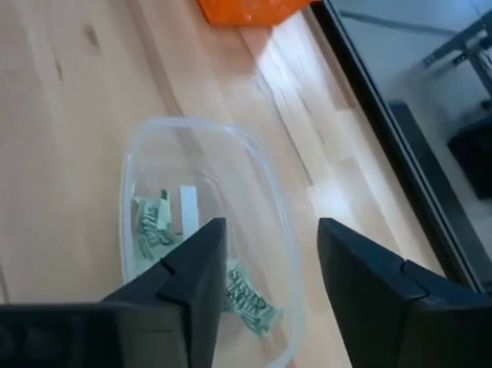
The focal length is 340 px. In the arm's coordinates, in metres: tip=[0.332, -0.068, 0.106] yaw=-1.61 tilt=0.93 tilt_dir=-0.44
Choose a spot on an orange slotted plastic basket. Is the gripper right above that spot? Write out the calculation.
Orange slotted plastic basket: at (232, 8)
Where the gripper would land: (173, 290)
Error right in the picture: about 0.020 m
Error up in the picture: about 0.235 m
Picture right, in the arm's axes = (cos(yaw), sin(yaw)) = (cos(-1.61), sin(-1.61)) = (-0.039, -0.999)
Picture up, in the arm's axes = (-sin(yaw), cos(yaw)) = (0.999, -0.039)
Move = error right * picture right + error up * picture up = 0.020 * (-0.039, -0.999) + 0.235 * (0.999, -0.039) = (0.234, -0.029) m
New position = tip + move = (0.332, -0.068) + (0.234, -0.029) = (0.566, -0.097) m
Length of the move = sqrt(0.234^2 + (-0.029)^2) = 0.236 m
Lined up (within 0.02 m)? 0.236 >= 0.02, so no
